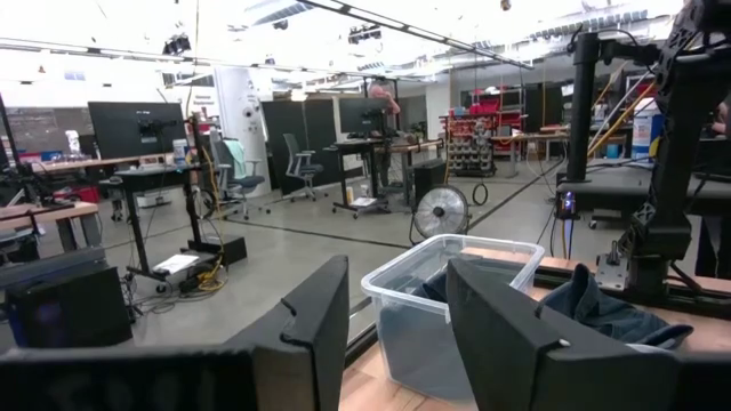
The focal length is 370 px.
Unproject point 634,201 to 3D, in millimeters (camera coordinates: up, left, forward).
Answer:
(21, -766, 1056)

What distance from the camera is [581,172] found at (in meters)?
1.174

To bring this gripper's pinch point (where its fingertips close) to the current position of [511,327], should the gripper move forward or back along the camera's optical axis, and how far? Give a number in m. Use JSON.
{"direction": "back", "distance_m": 0.041}

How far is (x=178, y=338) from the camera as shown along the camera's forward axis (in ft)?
7.966

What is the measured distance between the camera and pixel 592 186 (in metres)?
1.120

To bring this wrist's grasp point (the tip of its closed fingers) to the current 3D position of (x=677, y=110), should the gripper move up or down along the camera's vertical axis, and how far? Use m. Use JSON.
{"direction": "up", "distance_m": 0.167}

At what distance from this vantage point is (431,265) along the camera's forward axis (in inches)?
26.03

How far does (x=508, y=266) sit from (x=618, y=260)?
1.249ft

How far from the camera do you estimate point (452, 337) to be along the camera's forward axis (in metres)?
0.465

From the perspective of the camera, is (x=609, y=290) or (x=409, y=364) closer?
(x=409, y=364)

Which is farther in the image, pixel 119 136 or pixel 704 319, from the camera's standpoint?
pixel 119 136

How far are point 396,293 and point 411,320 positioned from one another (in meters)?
0.041

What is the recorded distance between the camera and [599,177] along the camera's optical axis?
1.212m

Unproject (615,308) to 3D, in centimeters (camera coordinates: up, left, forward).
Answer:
(-17.6, -43.4, 64.5)

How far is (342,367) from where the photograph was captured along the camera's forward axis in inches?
3.66

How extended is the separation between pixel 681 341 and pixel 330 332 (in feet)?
2.425

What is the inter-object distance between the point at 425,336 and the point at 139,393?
1.608 feet

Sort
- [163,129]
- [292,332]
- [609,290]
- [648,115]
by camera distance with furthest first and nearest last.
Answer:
[163,129] → [648,115] → [609,290] → [292,332]

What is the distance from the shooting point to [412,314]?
0.490m

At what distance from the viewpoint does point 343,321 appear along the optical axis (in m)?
0.088

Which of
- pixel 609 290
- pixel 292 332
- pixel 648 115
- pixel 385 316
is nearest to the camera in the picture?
pixel 292 332

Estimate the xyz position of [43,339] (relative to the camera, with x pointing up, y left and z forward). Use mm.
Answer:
(-784, 1946, 2191)

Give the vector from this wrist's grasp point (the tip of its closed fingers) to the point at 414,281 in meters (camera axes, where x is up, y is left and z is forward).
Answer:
(-0.102, -0.065, 0.506)

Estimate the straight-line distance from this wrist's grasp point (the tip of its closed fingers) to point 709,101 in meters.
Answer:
0.666

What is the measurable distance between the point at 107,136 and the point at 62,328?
4.595 feet

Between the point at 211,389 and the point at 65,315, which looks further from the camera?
the point at 65,315
